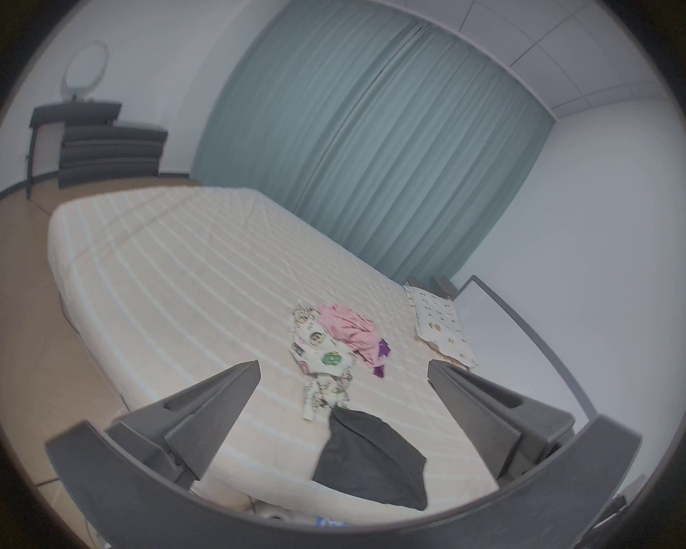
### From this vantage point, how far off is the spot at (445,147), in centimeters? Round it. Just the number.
130

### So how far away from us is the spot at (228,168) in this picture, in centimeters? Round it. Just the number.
170

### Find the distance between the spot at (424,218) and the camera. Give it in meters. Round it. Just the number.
1.58

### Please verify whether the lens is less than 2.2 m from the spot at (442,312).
Yes.

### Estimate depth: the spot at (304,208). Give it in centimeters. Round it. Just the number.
174

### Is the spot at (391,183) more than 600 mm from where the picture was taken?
Yes.

